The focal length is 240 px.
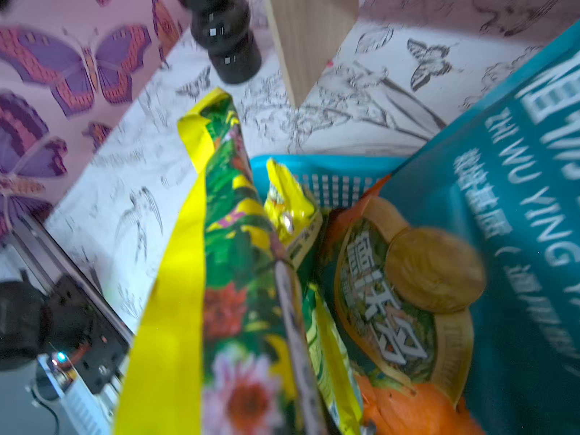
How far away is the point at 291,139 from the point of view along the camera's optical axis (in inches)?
15.45

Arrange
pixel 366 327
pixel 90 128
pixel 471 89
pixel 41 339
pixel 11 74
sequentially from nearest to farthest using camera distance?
pixel 366 327
pixel 41 339
pixel 471 89
pixel 11 74
pixel 90 128

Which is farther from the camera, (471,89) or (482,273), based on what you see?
(471,89)

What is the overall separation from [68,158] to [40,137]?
0.06 meters

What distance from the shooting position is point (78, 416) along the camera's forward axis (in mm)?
317

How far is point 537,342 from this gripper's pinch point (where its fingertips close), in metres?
0.12

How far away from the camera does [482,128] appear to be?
149 millimetres

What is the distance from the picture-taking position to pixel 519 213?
117mm

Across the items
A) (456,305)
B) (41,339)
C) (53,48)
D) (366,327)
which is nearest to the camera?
(456,305)

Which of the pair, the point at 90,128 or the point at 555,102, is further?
the point at 90,128

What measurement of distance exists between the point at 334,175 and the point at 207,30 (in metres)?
0.31

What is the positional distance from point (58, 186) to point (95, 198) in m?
0.17

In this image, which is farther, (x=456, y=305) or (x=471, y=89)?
(x=471, y=89)

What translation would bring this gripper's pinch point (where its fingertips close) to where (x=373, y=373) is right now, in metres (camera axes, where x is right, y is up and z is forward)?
(0.071, -0.061, 0.098)

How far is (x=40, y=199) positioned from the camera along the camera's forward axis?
495 millimetres

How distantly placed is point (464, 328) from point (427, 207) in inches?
2.61

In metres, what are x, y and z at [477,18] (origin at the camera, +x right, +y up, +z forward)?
(0.276, 0.276, 0.389)

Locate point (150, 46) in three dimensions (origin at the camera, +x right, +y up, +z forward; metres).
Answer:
(-0.343, 0.392, 0.560)

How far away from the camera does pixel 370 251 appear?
190 mm

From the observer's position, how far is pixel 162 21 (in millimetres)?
559

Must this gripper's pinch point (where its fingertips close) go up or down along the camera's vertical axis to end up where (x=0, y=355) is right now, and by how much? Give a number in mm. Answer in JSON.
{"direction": "down", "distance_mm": 86}

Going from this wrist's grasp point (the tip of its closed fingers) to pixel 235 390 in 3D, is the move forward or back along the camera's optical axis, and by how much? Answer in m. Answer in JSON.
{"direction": "back", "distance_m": 0.047}

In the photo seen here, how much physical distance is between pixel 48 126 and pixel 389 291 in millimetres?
678

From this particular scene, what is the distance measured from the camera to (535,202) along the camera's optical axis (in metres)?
0.11

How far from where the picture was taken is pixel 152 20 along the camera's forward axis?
54.0 centimetres

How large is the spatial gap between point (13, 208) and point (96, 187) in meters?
0.20

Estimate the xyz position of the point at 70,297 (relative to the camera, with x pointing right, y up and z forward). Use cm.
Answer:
(-37.1, -12.6, 37.8)
